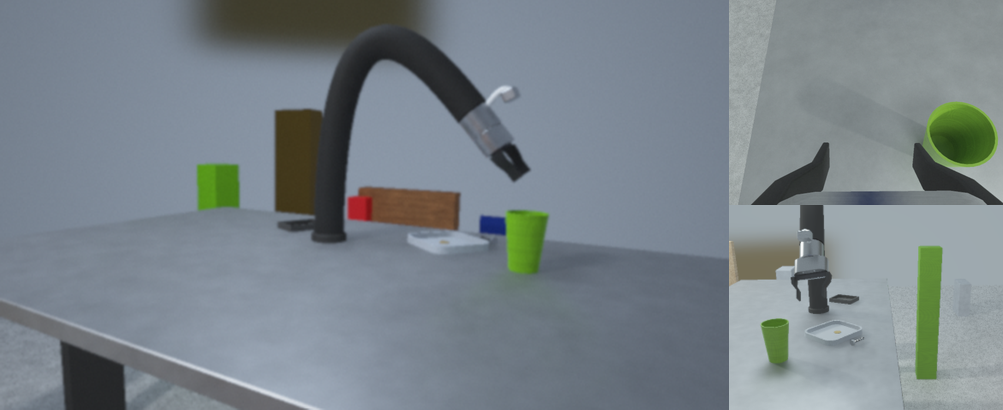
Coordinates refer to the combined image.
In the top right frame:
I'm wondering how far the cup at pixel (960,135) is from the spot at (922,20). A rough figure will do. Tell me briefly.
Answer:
Estimated: 30 cm.
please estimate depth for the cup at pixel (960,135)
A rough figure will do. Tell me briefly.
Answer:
Approximately 28 cm.
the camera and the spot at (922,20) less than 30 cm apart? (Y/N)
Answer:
N
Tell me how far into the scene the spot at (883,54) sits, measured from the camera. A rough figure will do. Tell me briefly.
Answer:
The depth is 42 cm.
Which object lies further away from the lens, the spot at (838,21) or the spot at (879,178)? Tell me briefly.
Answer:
The spot at (838,21) is the farther one.
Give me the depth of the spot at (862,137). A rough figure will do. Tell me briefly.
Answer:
34 cm from the camera.
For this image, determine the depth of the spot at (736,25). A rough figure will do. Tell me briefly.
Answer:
I'd say 189 cm.
